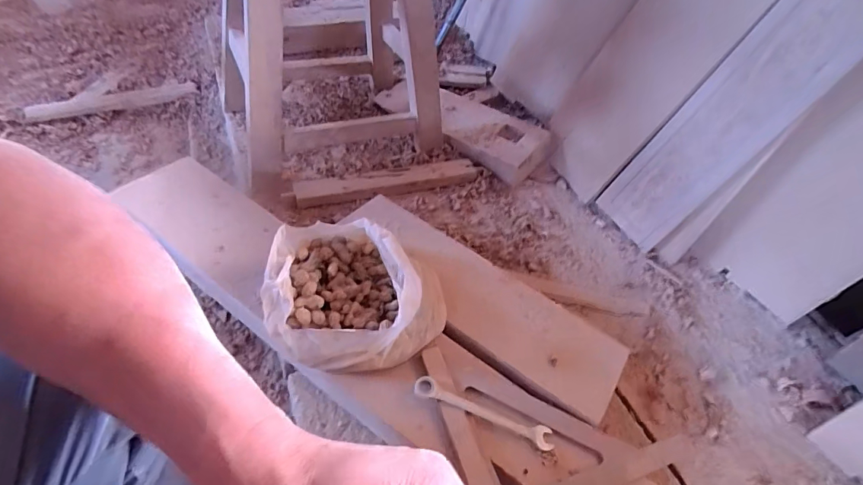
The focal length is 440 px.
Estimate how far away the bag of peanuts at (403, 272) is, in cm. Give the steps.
Edges: (259, 295), (443, 295)
Real span ≈ 25.9 cm
Span in pixels = 443 − 259 = 184 px
Depth = focal length × real span ÷ span in pixels = 440 × 25.9 ÷ 184 = 61.9 cm
